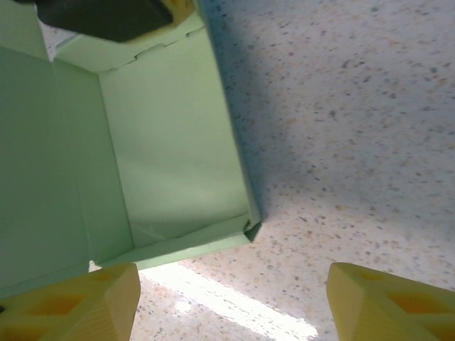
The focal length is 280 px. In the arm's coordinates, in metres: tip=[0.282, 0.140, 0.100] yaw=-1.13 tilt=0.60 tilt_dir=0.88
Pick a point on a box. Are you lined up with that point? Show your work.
Box: pixel (122, 170)
Going straight down, the gripper lands at: (271, 236)
Offset right in the picture ≈ -0.117 m
Offset up in the picture ≈ 0.047 m
Picture right, in the arm's axes = (cos(yaw), sin(yaw)) = (cos(-1.13), sin(-1.13)) = (0.427, -0.904)
Picture up, in the arm's axes = (-sin(yaw), cos(yaw)) = (0.904, 0.427)
Move = offset right × picture right + offset up × picture up = -0.117 × (0.427, -0.904) + 0.047 × (0.904, 0.427) = (-0.007, 0.126) m
Target = tip + move = (0.282, 0.140) + (-0.007, 0.126) = (0.275, 0.266) m
Length of the move = √((-0.007)² + 0.126²) = 0.126 m
Lined up (within 0.02 m)? 0.126 ≥ 0.02, so no
